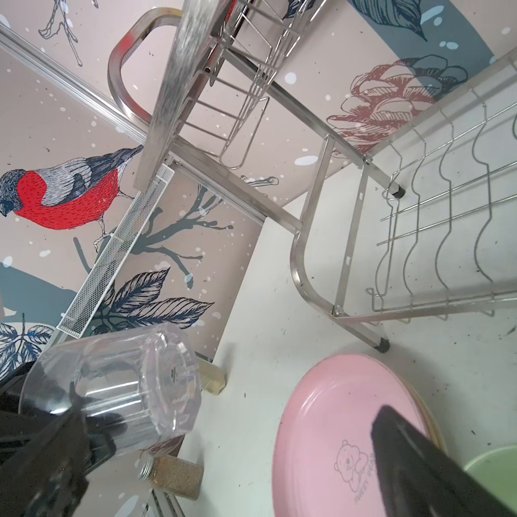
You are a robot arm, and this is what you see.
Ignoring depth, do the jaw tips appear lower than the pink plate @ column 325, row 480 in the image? No.
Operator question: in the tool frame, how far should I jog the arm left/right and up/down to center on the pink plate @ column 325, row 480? You'd move 103 millimeters to the right and 252 millimeters down.
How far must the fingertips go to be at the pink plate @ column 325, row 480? I estimate 294 millimeters.
